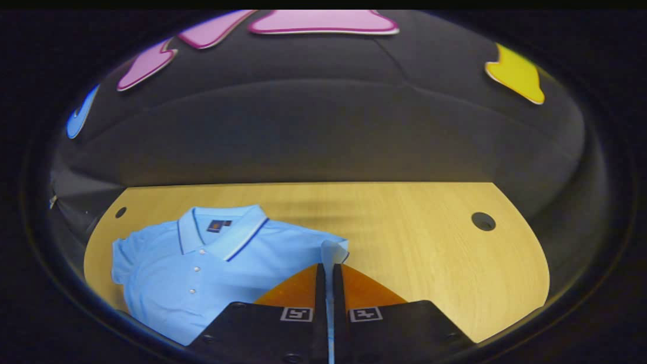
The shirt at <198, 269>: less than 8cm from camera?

No

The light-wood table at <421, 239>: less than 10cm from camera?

No

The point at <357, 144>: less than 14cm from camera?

No

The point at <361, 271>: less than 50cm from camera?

Yes

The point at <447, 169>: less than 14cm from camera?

No

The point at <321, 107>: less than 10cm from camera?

No

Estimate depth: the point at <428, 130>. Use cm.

23.2

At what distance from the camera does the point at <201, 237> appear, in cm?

22.6

